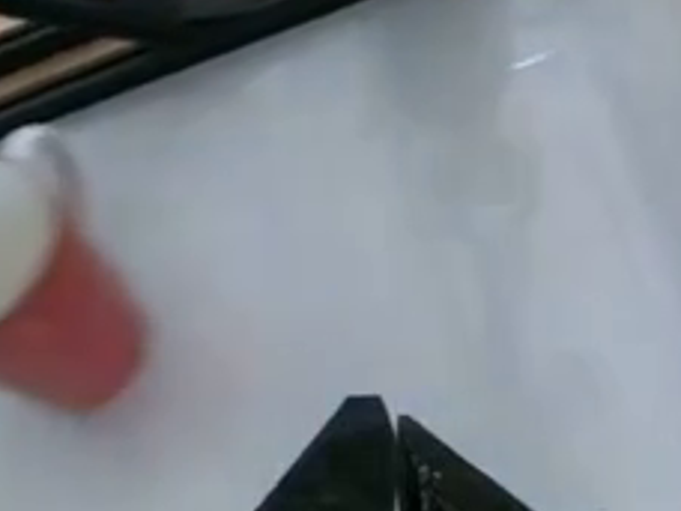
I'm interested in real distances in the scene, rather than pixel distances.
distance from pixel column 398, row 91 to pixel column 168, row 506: 25 centimetres.
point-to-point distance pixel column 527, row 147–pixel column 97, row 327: 23 centimetres.
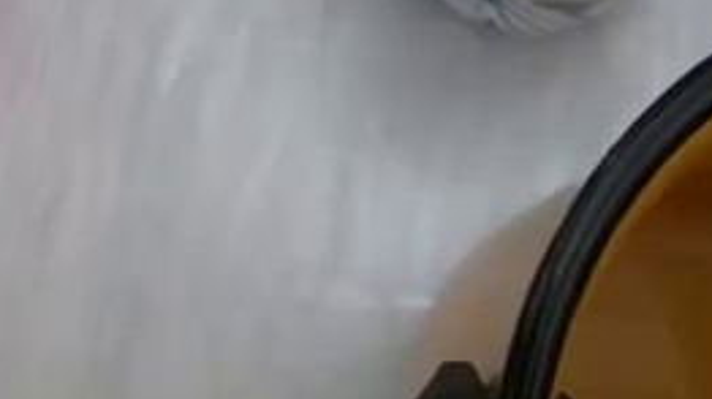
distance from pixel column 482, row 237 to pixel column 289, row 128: 5 centimetres.
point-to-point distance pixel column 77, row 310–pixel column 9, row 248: 2 centimetres.
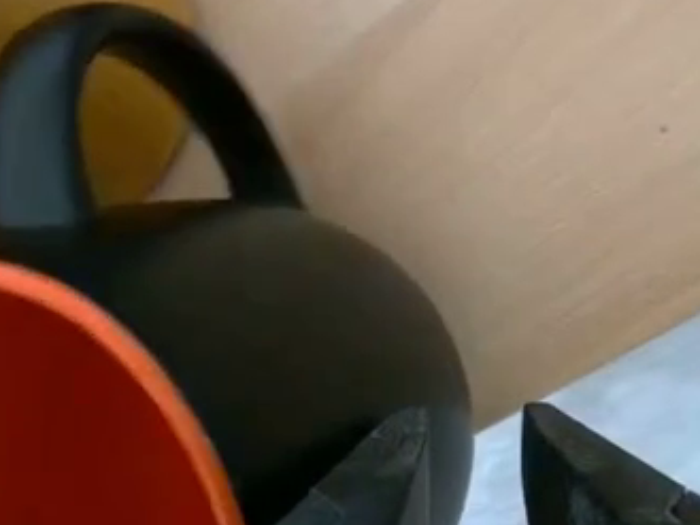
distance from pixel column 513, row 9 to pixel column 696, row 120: 5 centimetres.
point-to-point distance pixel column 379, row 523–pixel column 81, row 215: 7 centimetres.
